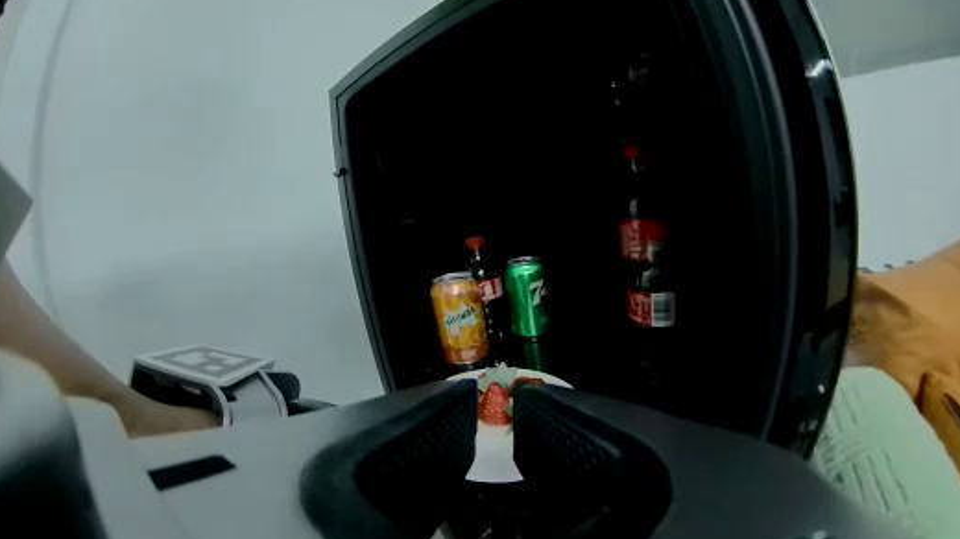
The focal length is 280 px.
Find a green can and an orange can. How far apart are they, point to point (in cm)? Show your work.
Green can: at (528, 298), depth ≈ 39.0 cm
Orange can: at (458, 320), depth ≈ 33.4 cm
Gap in the image plane ≈ 9.4 cm
Depth gap = 39.0 − 33.4 = 5.6 cm
Distance = √(gap in the image plane² + depth gap²) = √(9.4² + 5.6²) = 10.9 cm
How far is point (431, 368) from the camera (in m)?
0.351
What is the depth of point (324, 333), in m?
0.552
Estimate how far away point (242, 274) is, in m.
0.434
